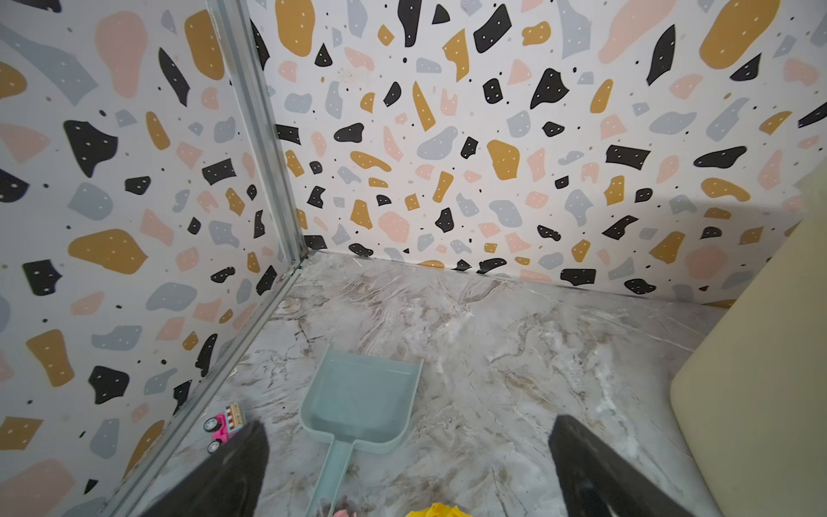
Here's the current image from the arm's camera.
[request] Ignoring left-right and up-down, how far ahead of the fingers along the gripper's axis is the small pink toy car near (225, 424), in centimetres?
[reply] 14.4
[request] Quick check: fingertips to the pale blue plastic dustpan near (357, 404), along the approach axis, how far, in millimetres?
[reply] 179
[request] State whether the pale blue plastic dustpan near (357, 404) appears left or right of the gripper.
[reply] left
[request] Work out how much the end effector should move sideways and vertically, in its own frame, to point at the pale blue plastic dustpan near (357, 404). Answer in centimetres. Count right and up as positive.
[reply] -5.6, -19.4
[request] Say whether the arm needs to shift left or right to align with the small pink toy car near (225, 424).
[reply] left
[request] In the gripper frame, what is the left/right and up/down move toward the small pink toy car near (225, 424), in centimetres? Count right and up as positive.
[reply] -18.7, -17.8
